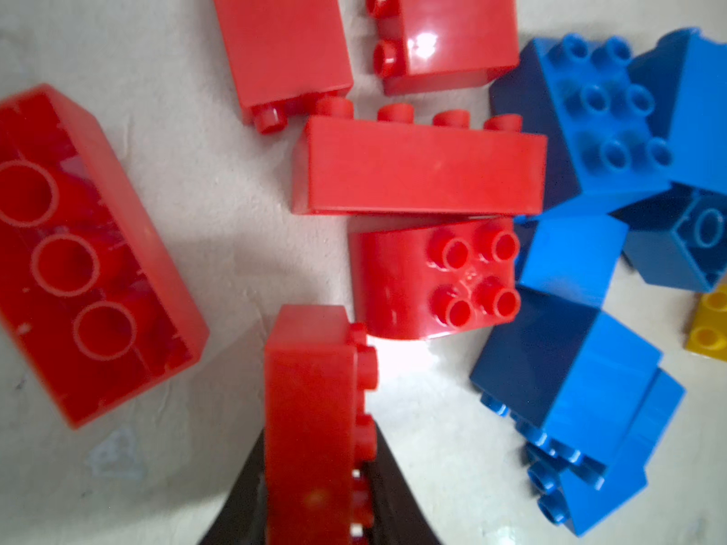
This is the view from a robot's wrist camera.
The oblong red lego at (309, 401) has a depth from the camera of 63mm.
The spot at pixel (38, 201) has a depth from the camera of 63mm.
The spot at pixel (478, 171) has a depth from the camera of 81mm.
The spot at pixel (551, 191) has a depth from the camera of 97mm.
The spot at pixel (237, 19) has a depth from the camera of 71mm.
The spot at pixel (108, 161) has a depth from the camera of 69mm.
